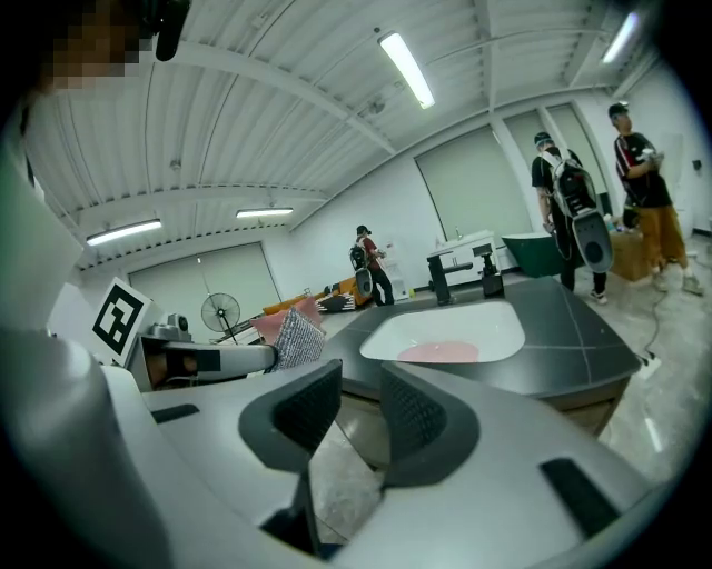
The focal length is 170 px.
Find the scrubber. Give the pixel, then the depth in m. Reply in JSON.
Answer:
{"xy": [294, 339], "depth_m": 0.178}

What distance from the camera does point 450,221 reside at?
8.942 ft

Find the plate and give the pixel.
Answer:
(438,353)

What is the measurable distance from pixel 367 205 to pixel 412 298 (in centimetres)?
215.6

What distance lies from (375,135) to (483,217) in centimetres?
219.7

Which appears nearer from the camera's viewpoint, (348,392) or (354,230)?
(348,392)

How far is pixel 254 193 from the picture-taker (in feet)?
7.964

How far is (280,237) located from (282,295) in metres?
1.716

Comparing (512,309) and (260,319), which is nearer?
(512,309)

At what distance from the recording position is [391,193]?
10.179 ft

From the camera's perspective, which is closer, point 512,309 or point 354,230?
point 512,309

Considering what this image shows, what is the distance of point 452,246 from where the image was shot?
2354 millimetres

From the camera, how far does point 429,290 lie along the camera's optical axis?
311.6 cm

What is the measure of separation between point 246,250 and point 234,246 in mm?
345

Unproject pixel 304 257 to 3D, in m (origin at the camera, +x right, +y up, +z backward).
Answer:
(-1.572, 0.731, -4.870)

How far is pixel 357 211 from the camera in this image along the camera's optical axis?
358.7cm

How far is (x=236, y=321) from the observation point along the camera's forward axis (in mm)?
3050

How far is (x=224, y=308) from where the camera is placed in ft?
9.545

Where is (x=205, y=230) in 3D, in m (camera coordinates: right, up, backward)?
(-3.401, 1.148, -2.933)
